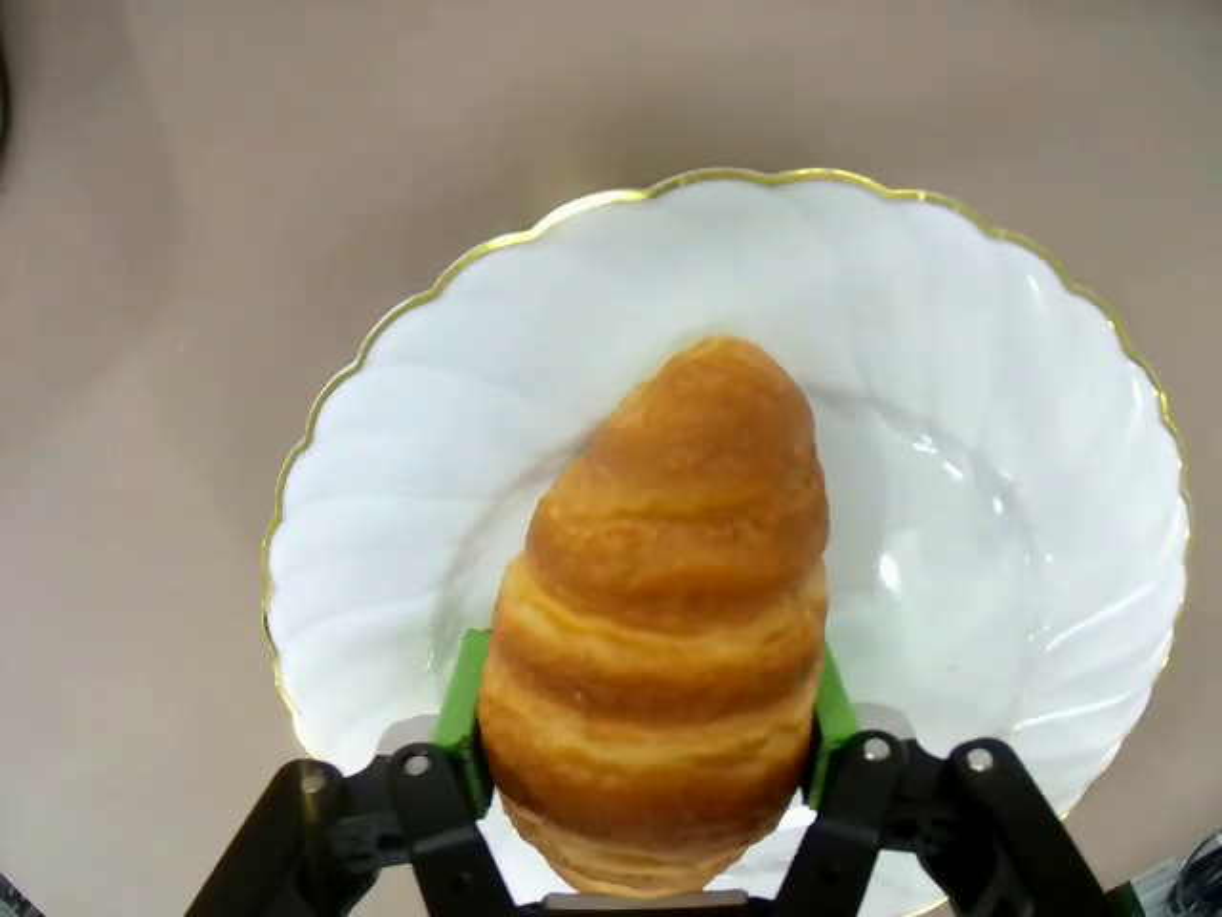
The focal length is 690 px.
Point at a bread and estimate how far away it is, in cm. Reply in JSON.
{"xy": [659, 612], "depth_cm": 10.0}
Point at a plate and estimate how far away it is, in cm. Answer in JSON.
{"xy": [993, 518], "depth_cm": 12.3}
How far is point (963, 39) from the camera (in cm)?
9.7
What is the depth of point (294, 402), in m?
0.136
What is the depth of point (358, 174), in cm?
11.7
